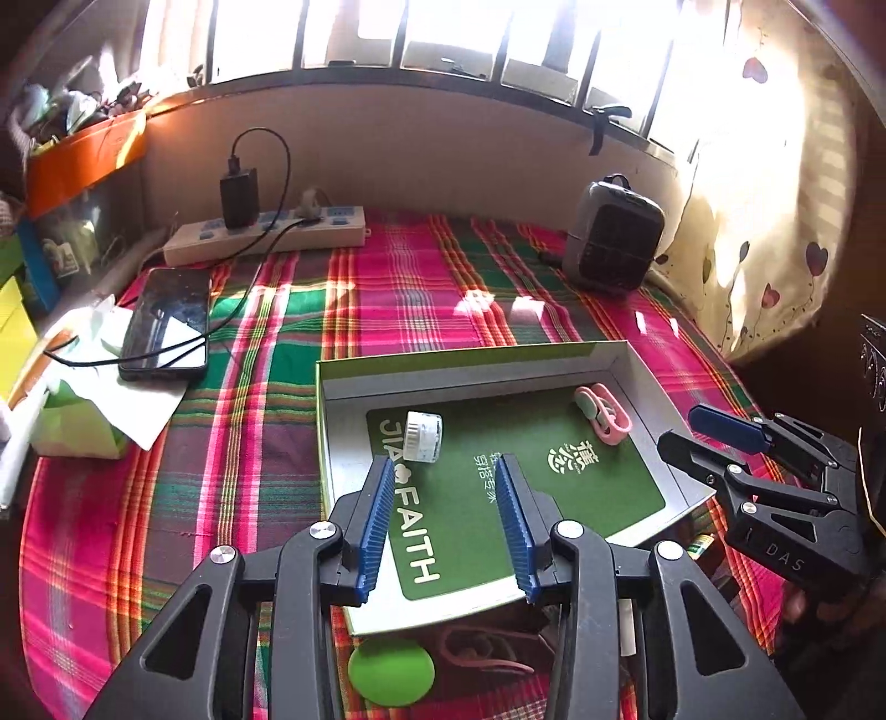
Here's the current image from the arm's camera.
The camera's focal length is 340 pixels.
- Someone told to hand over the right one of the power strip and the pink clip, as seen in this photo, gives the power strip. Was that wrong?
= yes
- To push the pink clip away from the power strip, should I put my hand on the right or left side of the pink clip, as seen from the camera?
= left
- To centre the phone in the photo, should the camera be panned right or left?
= left
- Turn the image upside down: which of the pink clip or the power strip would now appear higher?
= the pink clip
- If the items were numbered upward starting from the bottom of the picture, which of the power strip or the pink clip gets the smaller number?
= the pink clip
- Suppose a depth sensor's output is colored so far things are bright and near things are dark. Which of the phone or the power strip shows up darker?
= the phone
